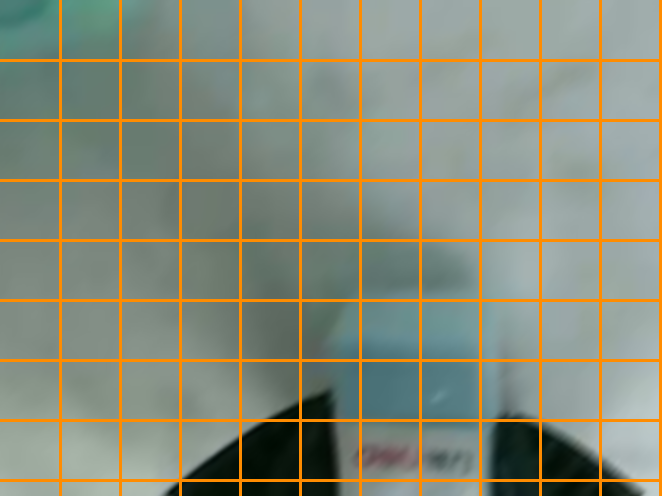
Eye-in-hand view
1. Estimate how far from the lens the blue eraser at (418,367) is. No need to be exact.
5 in.
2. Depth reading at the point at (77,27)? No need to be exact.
5 in.
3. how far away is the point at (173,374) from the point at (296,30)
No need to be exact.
2 in.
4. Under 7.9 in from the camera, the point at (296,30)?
Yes.
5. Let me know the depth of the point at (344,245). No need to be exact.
5 in.
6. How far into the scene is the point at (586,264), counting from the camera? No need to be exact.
5 in.
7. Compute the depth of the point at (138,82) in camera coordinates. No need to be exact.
5 in.
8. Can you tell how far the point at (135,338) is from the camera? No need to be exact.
6 in.
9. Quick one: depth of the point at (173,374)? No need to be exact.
6 in.
